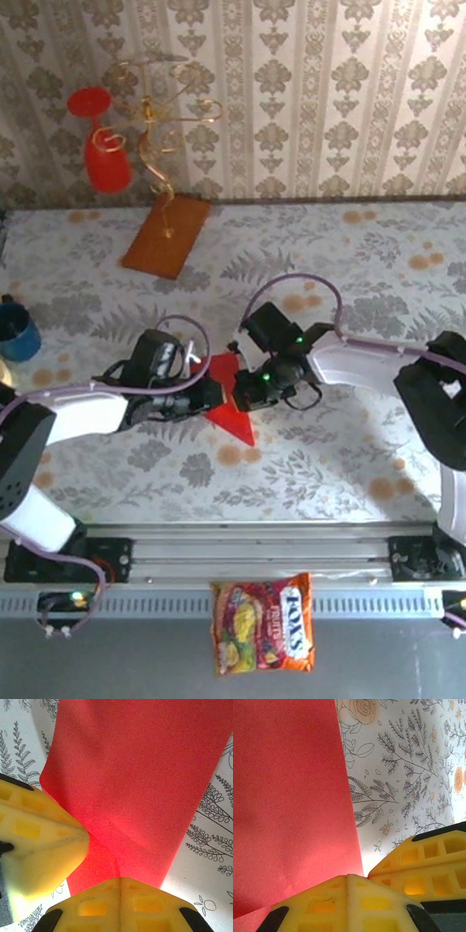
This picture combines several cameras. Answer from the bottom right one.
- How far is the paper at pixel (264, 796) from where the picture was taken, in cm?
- 8.8 centimetres.
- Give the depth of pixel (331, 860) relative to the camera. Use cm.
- 12.2 centimetres.
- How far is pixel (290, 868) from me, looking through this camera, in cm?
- 10.1 centimetres.
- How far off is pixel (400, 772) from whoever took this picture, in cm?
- 17.0 centimetres.
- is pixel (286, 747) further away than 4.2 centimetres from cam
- Yes.
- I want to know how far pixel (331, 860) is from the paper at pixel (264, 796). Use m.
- 0.058 metres.
